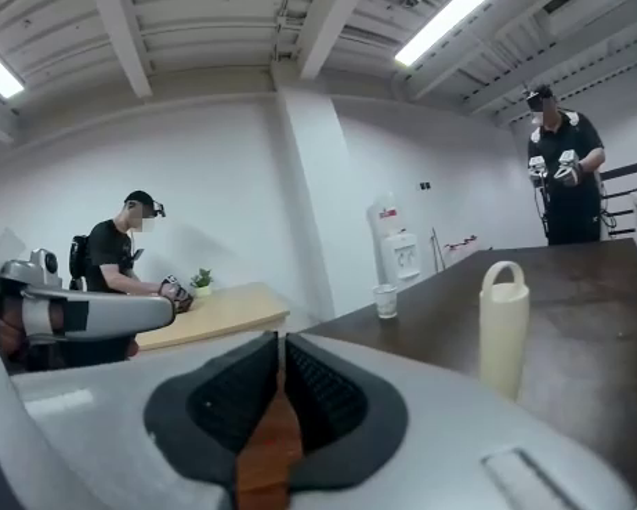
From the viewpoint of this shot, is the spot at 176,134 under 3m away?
Yes.
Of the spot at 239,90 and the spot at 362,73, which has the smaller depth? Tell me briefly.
The spot at 239,90, I think.
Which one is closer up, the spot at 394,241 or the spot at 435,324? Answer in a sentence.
The spot at 435,324 is nearer the lens.
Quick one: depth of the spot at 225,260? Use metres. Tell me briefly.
1.63m from the camera.
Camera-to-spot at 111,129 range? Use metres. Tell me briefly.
Estimated at 1.12m.
